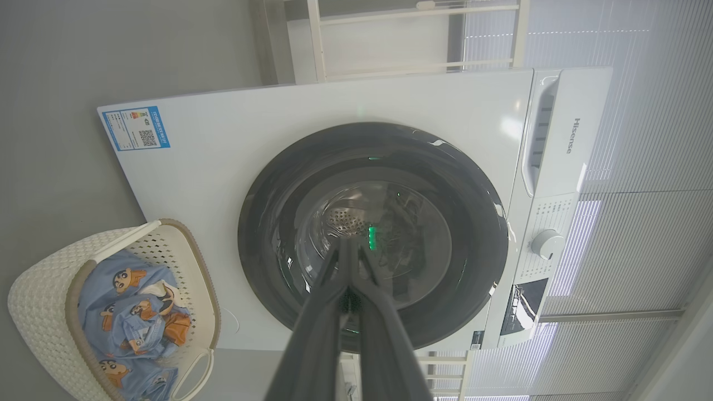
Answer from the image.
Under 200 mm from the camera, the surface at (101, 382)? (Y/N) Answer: N
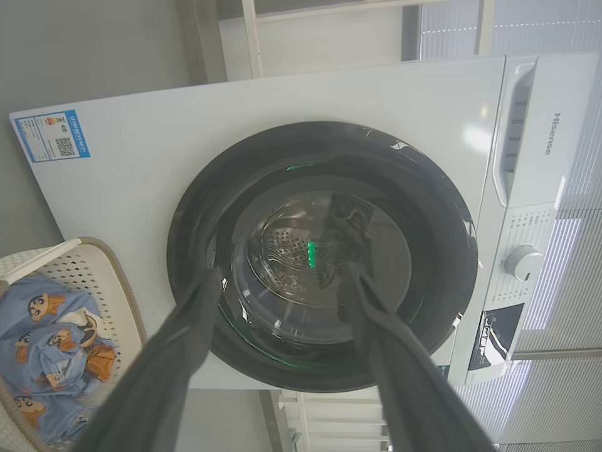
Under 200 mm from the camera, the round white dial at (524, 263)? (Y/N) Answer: N
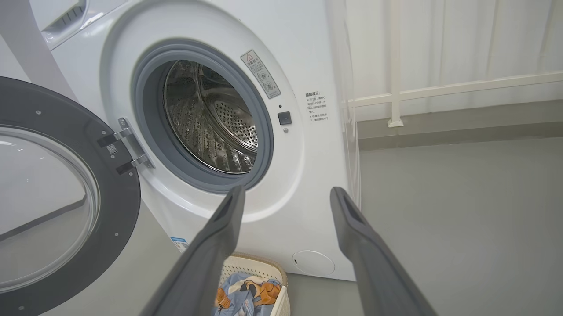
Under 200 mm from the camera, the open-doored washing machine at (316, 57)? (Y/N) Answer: N
